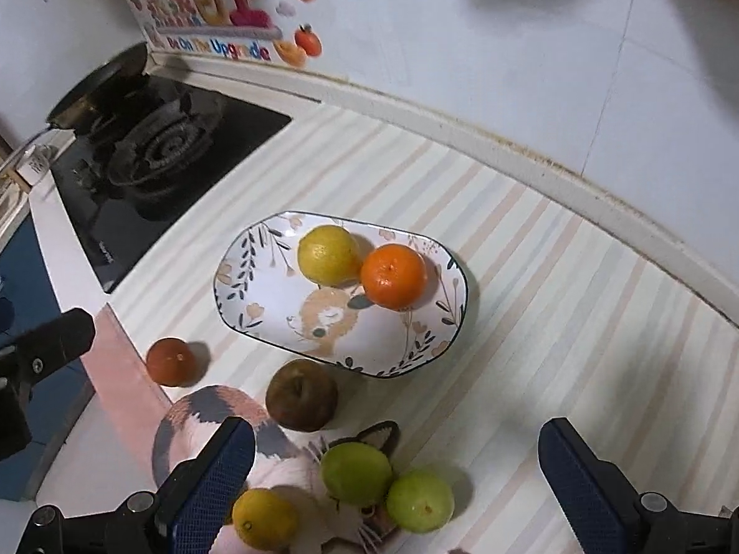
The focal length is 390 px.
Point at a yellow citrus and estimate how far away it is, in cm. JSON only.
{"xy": [327, 255], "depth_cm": 36.0}
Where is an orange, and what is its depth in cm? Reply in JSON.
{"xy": [392, 276], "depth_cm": 35.0}
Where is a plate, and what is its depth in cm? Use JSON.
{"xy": [248, 323], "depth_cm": 38.7}
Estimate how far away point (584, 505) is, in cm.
7.7
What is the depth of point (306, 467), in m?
0.337
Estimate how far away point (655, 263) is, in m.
0.387
